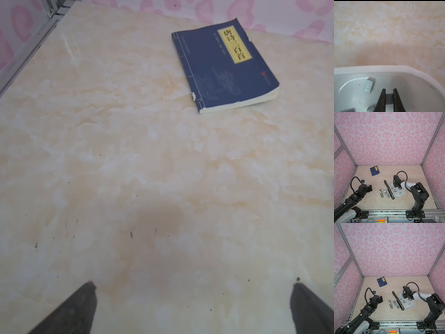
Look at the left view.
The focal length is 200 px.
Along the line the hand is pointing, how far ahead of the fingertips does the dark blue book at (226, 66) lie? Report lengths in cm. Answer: roughly 32.2cm
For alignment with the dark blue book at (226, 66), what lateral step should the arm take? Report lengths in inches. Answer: right by 2.5in
